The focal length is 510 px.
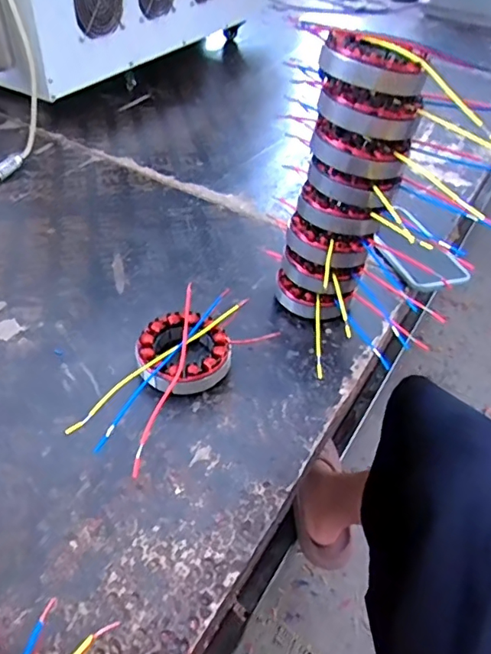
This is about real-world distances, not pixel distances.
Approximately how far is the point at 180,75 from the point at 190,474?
970mm

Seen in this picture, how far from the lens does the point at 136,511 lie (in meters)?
0.385

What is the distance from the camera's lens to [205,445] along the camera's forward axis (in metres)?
0.430

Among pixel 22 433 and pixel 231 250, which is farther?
pixel 231 250

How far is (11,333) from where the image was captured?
511 mm

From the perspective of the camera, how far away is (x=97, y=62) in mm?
866

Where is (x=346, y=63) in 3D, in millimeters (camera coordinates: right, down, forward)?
(78, -202, 391)

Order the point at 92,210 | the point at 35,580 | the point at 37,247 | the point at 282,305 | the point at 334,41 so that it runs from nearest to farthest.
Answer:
the point at 35,580 → the point at 334,41 → the point at 282,305 → the point at 37,247 → the point at 92,210

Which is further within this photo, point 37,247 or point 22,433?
point 37,247

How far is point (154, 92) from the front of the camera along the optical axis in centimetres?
101.7

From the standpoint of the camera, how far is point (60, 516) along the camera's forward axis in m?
0.378

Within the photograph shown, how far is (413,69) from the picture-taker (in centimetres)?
38.9

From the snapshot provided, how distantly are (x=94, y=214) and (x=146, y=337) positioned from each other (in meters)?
0.273

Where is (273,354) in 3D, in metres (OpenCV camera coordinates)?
(0.028, 0.027, 0.512)

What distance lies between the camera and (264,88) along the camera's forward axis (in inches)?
41.73

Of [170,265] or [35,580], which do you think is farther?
[170,265]

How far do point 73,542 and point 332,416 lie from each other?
0.236 metres

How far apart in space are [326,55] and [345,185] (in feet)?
0.336

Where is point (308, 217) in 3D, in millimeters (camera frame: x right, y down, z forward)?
(60, -105, 488)

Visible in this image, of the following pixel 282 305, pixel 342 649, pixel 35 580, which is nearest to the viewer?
pixel 35 580

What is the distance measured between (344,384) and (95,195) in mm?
442

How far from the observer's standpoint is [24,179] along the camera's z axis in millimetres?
722

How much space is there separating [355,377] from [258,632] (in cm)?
53.6
